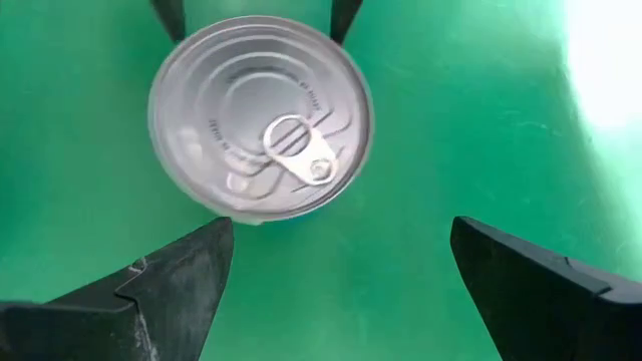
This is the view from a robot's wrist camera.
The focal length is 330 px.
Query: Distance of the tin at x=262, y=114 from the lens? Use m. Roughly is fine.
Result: 0.13
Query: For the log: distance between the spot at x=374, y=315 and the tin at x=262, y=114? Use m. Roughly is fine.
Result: 0.11
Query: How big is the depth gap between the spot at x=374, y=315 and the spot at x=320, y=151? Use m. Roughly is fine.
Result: 0.03
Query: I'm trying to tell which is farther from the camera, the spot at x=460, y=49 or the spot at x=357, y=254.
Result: spot at x=460, y=49
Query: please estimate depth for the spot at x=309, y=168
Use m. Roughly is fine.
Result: 0.13
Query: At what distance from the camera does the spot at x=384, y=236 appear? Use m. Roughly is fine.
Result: 0.17
